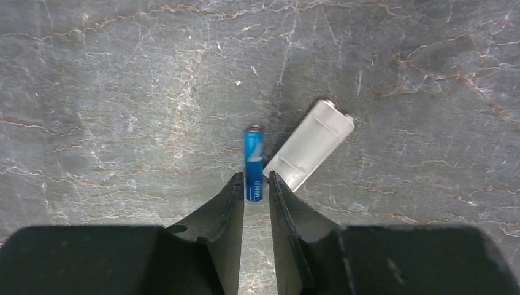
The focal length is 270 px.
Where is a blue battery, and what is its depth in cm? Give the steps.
Location: (253, 134)
Endpoints: (253, 125), (253, 201)
Size in the image = 201 - 125 = 76 px
True size ≈ 4.5 cm
Depth = focal length · true size / size in the image = 270 · 4.5 / 76 = 16.0 cm
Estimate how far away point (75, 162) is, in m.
0.164
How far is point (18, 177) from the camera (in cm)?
16.9
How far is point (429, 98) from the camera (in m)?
0.144
